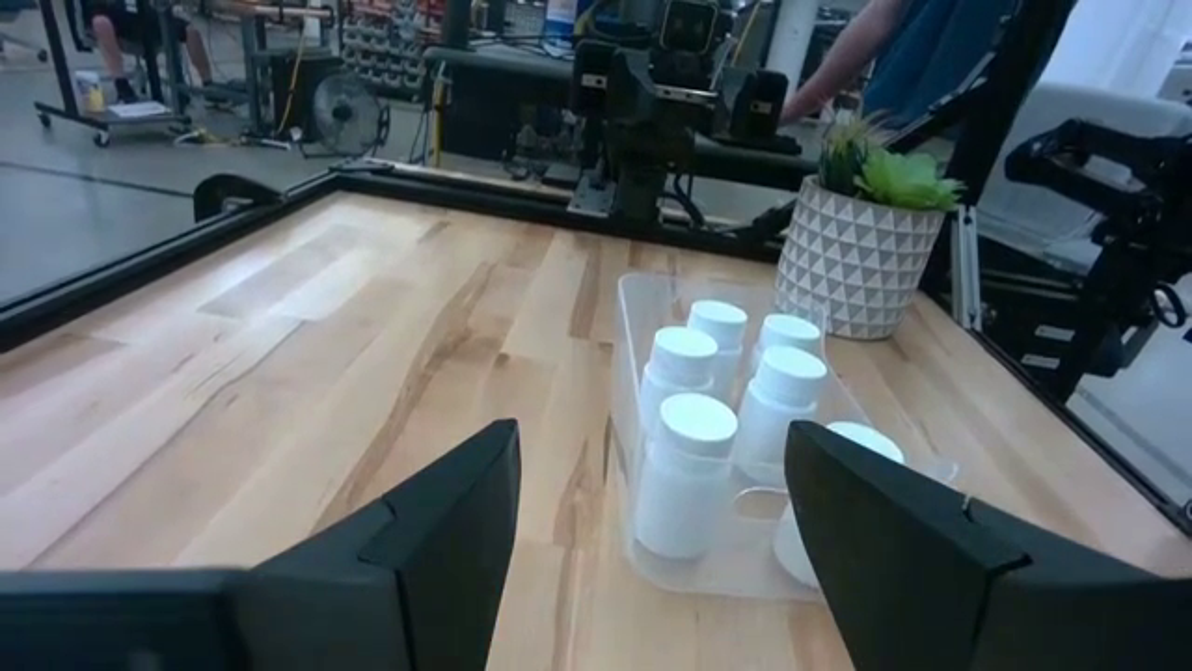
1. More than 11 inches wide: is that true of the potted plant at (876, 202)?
No
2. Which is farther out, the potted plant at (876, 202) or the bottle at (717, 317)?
The potted plant, I'd say.
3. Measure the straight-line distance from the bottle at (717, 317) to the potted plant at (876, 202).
Roughly 338 millimetres.
